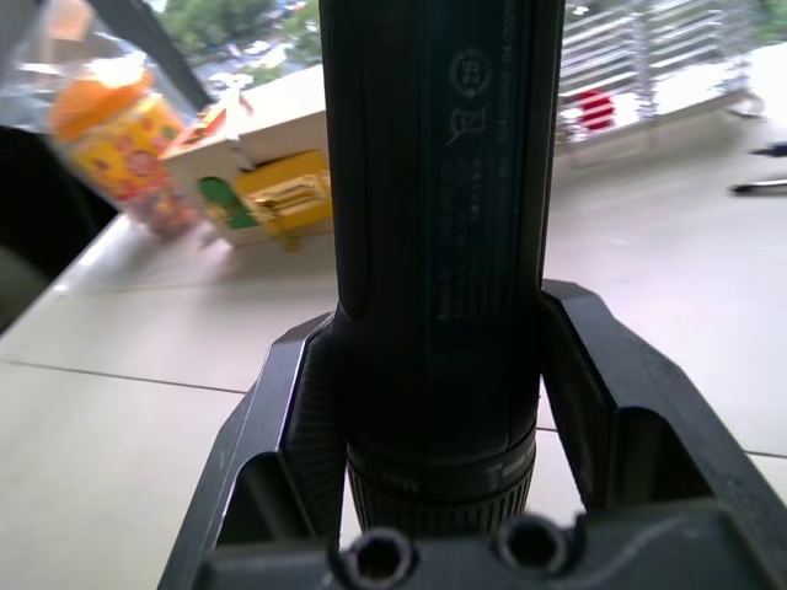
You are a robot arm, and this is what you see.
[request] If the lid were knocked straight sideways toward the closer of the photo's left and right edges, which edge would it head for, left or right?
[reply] Left
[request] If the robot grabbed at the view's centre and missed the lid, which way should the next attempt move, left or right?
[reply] Left
